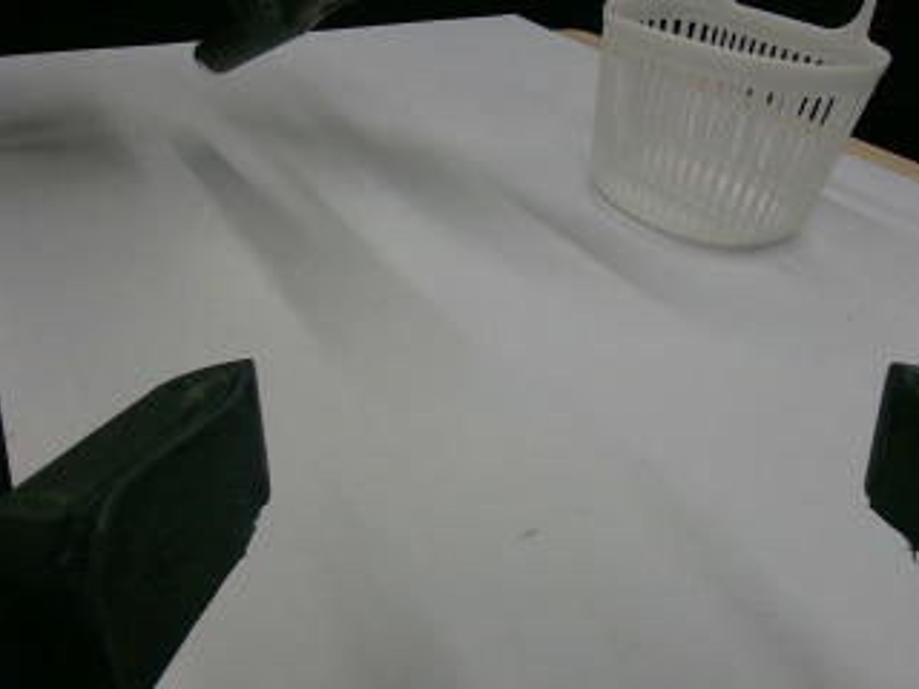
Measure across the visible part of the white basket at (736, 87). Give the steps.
Actual size ≈ 12.6 cm
Opposite edges: (595, 123), (854, 123)
Apparent size = 854 - 595 = 259 px
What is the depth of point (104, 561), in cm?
5.4
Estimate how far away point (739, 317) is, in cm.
28.5
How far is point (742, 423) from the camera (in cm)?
23.2
